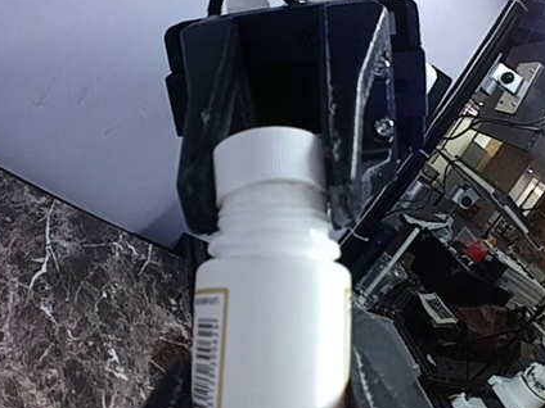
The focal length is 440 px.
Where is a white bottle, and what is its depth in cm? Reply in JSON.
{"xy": [273, 295], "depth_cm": 7.6}
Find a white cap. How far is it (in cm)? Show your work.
Location: (275, 152)
Edge pixels: (215, 169), (322, 154)
Size in the image = √((322 - 215)² + (169 - 154)²) = 108 px
Physical size ≈ 2.3 cm
Distance from the camera = focal length × physical size / size in the image = 440 × 2.3 / 108 = 9.4 cm
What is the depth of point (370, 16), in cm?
13.4
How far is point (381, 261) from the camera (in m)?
0.896
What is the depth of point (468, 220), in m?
4.024
